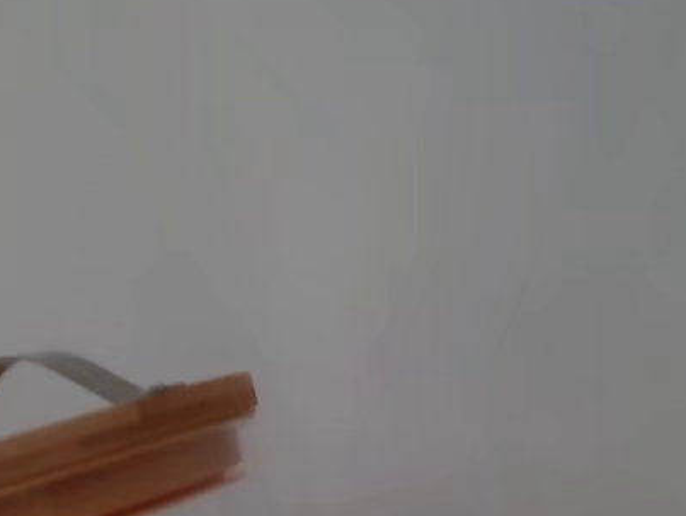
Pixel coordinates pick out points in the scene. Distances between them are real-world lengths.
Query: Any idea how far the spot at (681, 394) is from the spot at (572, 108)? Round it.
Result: About 0.12 metres.
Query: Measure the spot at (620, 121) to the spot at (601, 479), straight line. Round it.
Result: About 0.15 metres.
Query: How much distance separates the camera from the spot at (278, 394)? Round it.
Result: About 0.46 metres.
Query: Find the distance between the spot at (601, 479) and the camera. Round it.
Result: About 0.42 metres.
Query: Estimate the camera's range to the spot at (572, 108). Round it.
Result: About 0.43 metres.
